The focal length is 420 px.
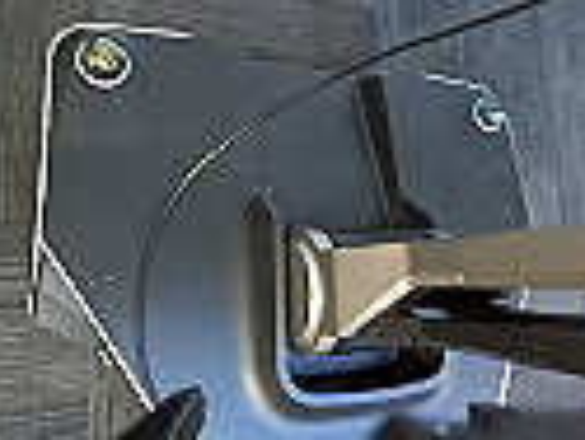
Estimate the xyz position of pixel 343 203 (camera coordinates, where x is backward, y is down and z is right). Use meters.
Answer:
(-0.577, -0.022, 0.068)

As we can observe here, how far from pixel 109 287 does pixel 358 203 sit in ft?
1.123

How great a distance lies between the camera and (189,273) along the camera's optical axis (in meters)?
0.428

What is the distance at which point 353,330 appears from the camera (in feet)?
1.201

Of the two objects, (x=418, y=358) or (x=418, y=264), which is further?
(x=418, y=358)

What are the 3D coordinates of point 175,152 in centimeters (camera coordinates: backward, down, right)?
(-45.8, -7.5, -13.0)

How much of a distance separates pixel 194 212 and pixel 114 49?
0.639 feet

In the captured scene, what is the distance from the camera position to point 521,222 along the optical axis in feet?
2.177

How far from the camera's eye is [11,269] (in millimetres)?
595

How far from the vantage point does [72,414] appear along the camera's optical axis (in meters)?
0.607

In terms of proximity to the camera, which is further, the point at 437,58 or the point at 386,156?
the point at 437,58

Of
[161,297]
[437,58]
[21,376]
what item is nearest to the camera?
[161,297]

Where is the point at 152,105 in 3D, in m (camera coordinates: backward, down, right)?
(-0.457, -0.128, -0.156)

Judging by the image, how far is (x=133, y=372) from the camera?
0.381m

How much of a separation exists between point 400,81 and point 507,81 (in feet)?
2.179

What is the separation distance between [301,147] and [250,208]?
0.486 feet

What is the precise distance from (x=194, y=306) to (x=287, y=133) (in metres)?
0.279

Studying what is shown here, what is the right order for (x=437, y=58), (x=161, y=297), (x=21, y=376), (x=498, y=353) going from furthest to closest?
1. (x=437, y=58)
2. (x=21, y=376)
3. (x=161, y=297)
4. (x=498, y=353)

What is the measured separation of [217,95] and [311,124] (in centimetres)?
15.8

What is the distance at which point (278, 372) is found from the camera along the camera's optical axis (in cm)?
41.0

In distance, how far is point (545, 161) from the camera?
116.1cm

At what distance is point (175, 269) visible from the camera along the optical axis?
423 millimetres

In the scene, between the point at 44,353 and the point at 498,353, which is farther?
the point at 44,353
